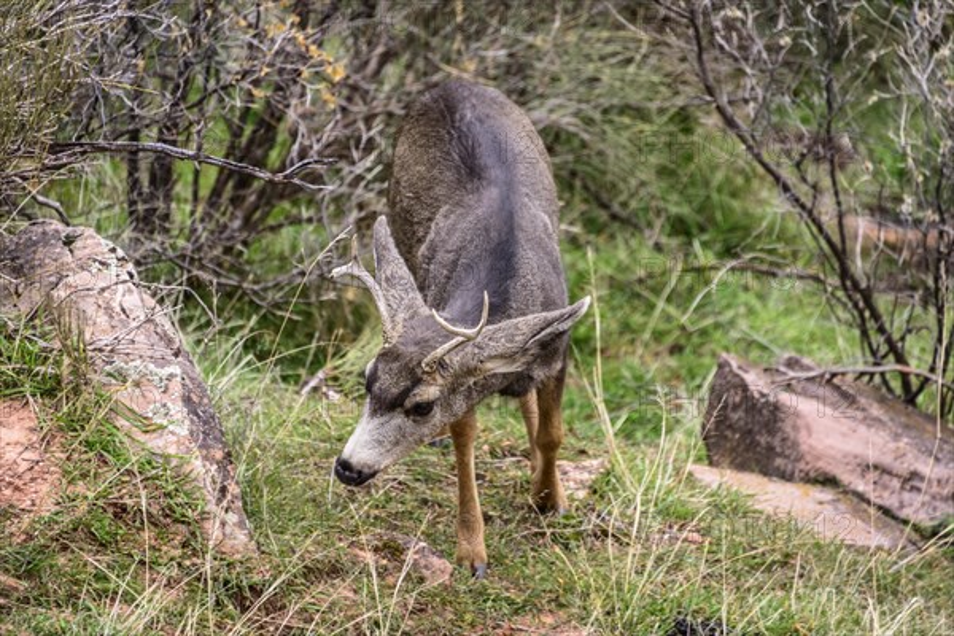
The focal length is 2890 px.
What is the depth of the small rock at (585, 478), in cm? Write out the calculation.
Endpoints: (557, 465), (607, 465)
Real size ≈ 22.8 cm
Apparent size = 607 - 557 = 50 px
Distance from the camera = focal length * real size / apparent size = 2890 * 22.8 / 50 = 1317.8 cm
